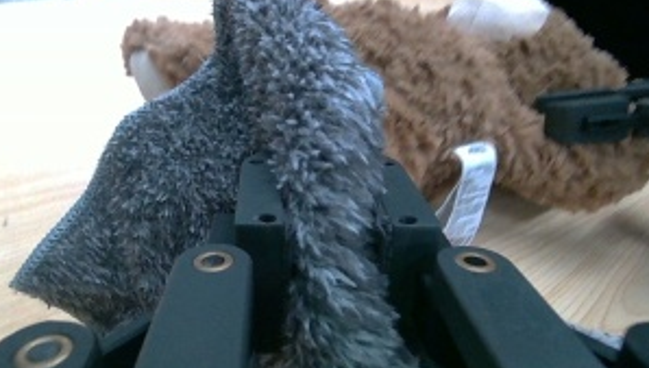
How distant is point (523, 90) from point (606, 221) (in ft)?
0.412

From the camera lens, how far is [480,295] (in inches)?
2.69

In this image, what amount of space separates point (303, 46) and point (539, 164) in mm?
227

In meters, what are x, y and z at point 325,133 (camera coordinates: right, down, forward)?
(0.000, -0.010, 0.096)

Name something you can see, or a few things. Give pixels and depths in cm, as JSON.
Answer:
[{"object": "cloth", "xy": [262, 133], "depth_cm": 10.5}]

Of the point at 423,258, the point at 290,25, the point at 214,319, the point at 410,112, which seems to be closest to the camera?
the point at 214,319

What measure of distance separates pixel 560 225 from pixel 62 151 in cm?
34.1

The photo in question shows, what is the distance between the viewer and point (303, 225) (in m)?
0.087

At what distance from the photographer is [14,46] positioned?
14.88 inches

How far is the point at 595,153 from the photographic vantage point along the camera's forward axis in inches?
11.52

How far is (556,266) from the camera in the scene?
0.308 m

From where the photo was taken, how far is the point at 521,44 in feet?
1.023

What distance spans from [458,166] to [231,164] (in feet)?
0.550

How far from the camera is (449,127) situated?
0.867 feet

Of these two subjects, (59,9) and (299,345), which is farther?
(59,9)

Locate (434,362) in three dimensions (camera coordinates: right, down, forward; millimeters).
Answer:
(17, 28, 74)

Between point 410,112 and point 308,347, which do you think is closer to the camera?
point 308,347

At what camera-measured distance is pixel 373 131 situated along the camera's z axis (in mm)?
100
